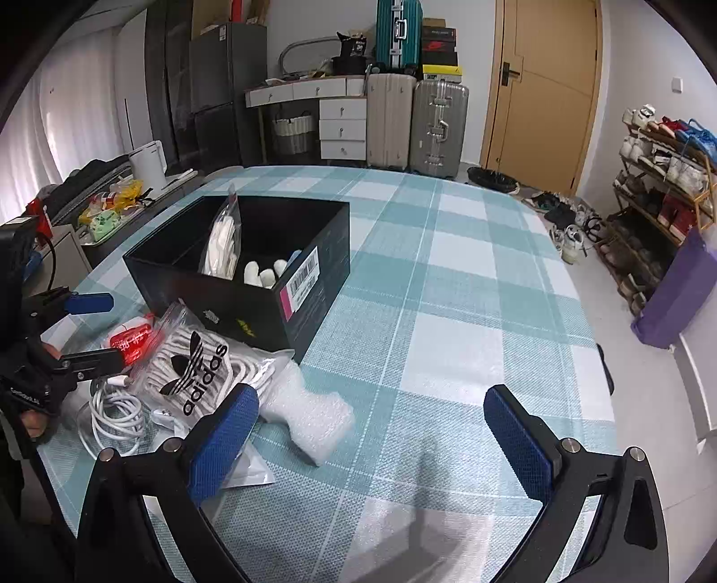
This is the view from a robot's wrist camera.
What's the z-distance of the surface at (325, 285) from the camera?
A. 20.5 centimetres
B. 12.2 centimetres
A
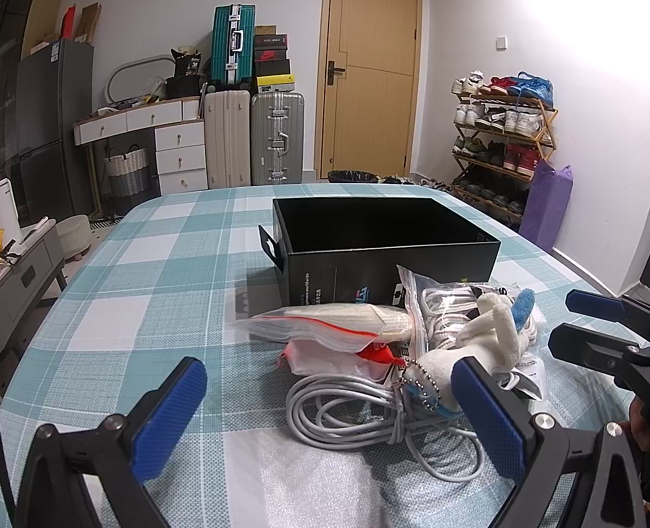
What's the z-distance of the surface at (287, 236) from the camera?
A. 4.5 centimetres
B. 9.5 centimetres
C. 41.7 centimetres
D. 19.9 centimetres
D
